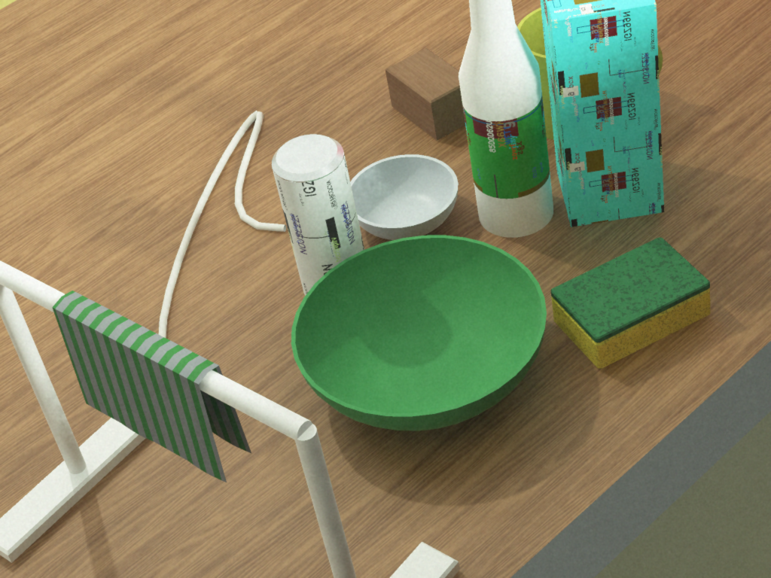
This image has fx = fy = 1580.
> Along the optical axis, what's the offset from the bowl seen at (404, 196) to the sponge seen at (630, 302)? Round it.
about -7 inches
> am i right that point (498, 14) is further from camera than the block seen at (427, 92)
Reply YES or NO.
NO
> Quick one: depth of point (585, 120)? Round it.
about 46 inches
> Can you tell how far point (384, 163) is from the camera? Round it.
about 51 inches
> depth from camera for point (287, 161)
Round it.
about 45 inches
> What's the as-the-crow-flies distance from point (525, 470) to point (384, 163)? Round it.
about 13 inches
